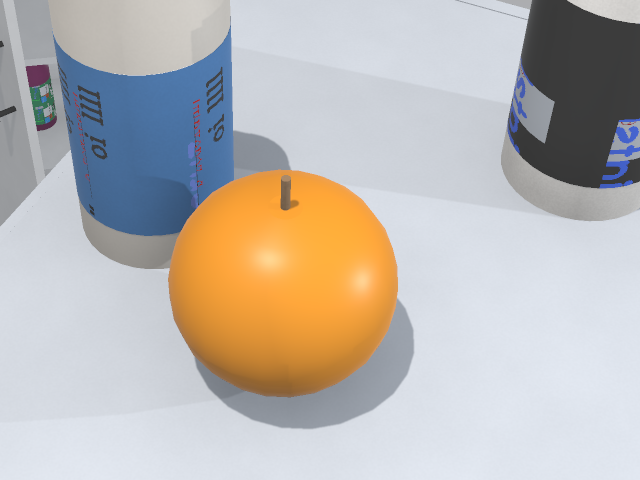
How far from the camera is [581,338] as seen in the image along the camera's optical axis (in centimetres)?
34.9

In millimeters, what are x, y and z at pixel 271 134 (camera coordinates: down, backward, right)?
(-37, -408, -17)

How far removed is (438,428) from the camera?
32.4 cm

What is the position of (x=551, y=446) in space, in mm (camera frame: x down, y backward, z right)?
(57, -321, 64)

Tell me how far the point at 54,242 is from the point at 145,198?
0.046 meters

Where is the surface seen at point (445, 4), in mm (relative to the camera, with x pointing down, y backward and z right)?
(-95, -468, 51)

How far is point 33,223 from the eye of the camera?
37.3 centimetres

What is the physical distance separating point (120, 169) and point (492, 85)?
0.162 metres

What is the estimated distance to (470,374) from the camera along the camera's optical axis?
33.8cm

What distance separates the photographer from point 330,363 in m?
0.300

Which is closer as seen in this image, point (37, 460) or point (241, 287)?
point (241, 287)

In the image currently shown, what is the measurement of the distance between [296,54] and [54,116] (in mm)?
1886

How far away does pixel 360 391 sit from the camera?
33.2cm

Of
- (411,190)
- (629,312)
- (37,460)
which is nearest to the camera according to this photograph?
(37,460)

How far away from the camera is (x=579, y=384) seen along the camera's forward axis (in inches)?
13.25

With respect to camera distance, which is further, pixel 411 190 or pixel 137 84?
pixel 411 190

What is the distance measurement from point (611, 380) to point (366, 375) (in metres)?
0.072

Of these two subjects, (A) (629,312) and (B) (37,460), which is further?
(A) (629,312)

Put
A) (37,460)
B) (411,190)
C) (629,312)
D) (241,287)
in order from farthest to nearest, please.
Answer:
(411,190), (629,312), (37,460), (241,287)

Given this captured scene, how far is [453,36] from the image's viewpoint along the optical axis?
1.485 ft

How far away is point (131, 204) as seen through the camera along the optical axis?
34.2 centimetres

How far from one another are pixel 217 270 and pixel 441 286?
93mm
